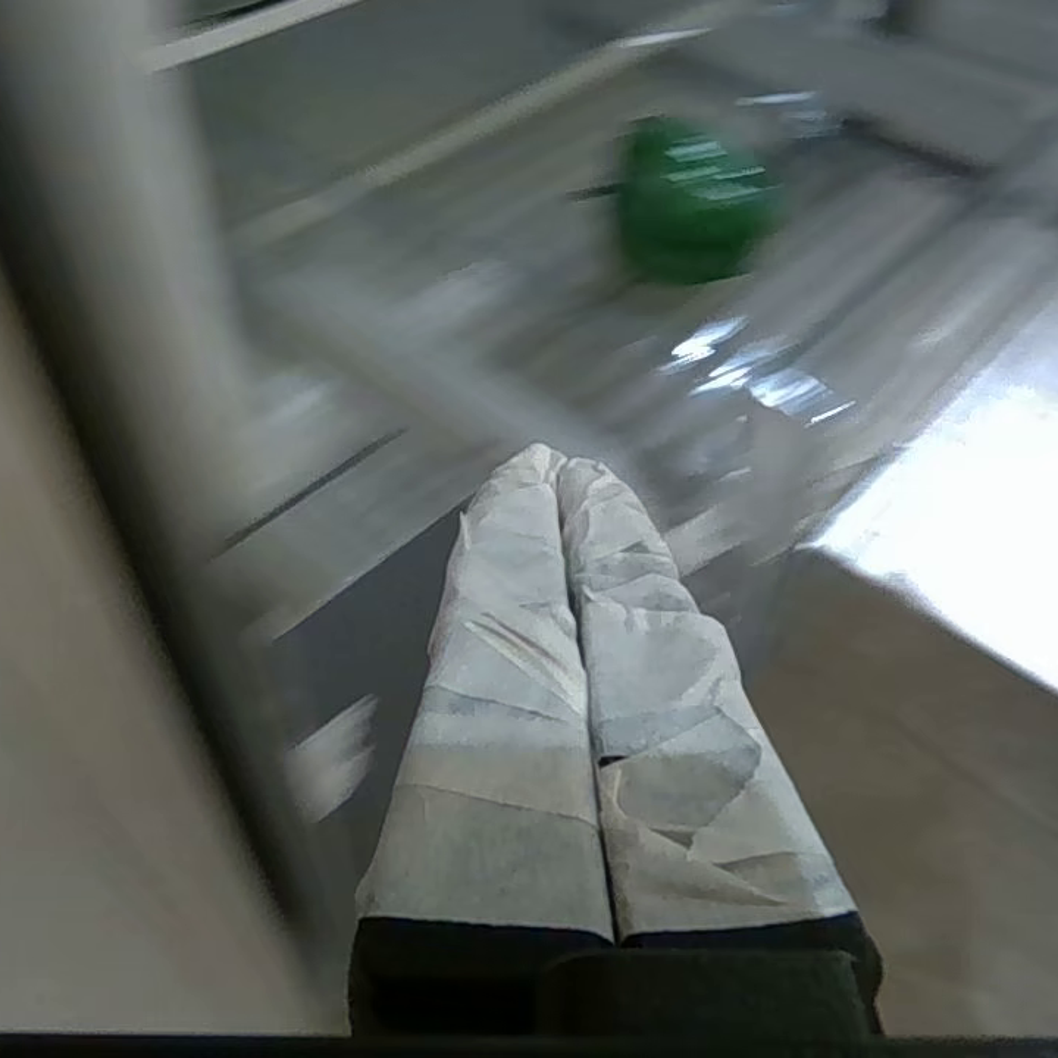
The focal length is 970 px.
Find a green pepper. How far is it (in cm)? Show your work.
Pixel: (697, 193)
Endpoints: (622, 178), (756, 247)
Apparent size = √((756 - 622)² + (247 - 178)²) = 151 px
True size ≈ 8.4 cm
Distance = focal length · true size / apparent size = 970 · 8.4 / 151 = 54.0 cm
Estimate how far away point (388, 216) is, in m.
0.571
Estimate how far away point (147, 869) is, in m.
0.679
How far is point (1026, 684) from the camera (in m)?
1.348
